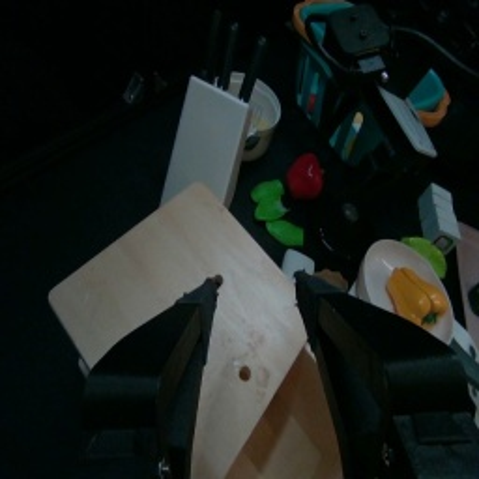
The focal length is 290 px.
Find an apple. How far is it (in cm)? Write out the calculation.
Location: (307, 176)
Edges: (287, 175), (322, 175)
Size in pixels = 322 - 287 = 35 px
Physical size ~ 5.1 cm
Depth = focal length * physical size / size in pixels = 290 * 5.1 / 35 = 42.3 cm
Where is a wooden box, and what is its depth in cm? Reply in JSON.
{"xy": [292, 427], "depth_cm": 27.7}
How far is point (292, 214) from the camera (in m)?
0.436
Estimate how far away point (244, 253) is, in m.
0.246
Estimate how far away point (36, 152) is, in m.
0.393
